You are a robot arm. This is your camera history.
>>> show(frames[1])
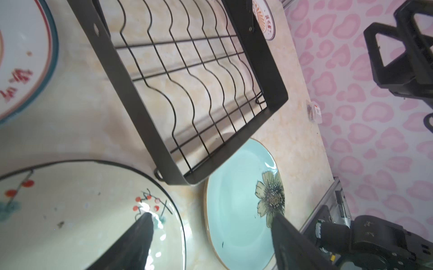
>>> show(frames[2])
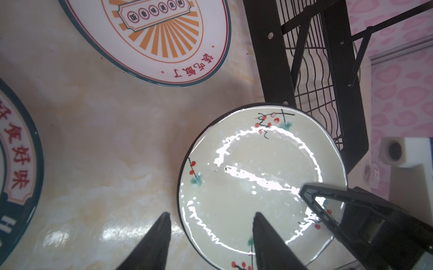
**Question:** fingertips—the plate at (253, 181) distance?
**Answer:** Approx. 10.4 cm.

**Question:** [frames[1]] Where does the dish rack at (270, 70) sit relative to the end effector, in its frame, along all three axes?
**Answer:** Right by 12.7 cm, up by 6.0 cm, forward by 27.7 cm.

